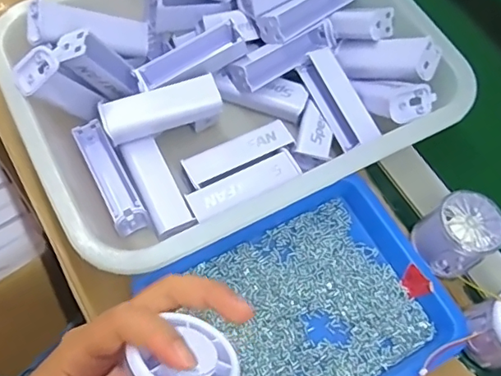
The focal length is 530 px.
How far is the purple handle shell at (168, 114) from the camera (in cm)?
45.6
